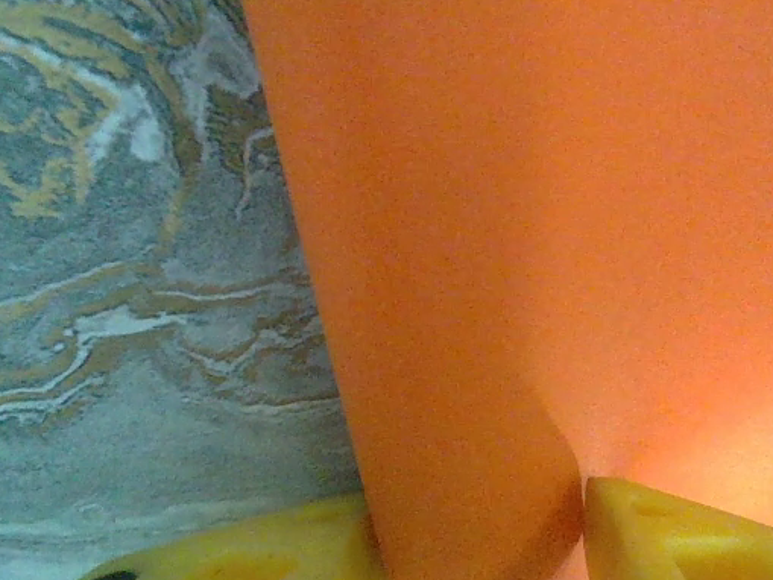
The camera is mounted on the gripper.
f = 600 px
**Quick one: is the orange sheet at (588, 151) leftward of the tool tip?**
nope

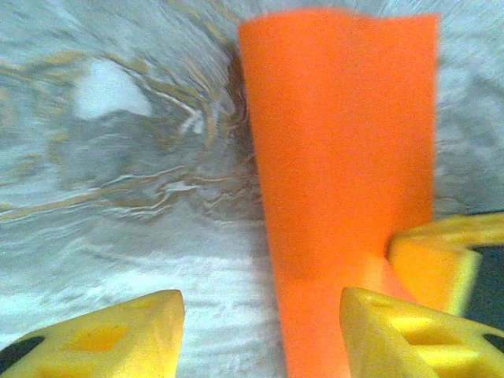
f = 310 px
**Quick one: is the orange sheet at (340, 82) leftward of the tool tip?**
nope

